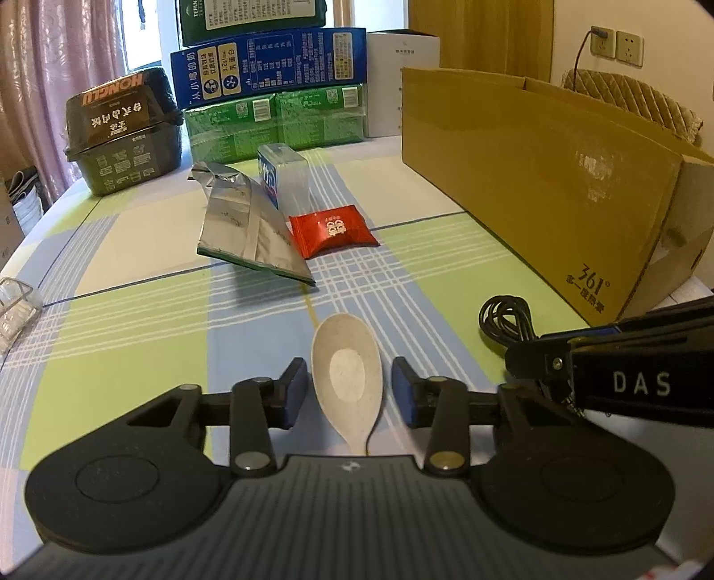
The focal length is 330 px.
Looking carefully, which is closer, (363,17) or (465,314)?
(465,314)

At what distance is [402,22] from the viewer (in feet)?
1.777

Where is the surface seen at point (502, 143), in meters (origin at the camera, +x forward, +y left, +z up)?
(0.219, -0.116, 0.107)

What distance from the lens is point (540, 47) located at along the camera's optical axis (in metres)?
0.628

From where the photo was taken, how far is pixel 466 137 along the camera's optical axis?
0.856 feet

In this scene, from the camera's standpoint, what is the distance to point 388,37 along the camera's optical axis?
394mm

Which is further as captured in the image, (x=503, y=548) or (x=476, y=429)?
(x=476, y=429)

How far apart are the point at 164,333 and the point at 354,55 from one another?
42.3 centimetres

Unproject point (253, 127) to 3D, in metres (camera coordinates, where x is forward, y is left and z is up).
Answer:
(0.408, 0.133, 0.216)

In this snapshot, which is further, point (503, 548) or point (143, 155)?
point (143, 155)

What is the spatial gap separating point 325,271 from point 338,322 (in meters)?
0.084

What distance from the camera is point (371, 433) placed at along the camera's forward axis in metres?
0.137

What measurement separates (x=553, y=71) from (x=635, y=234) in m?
0.910

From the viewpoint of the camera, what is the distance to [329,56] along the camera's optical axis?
0.381m

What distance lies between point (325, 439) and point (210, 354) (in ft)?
0.285

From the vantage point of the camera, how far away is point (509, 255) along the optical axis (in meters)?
0.247

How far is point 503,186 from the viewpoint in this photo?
9.29 inches
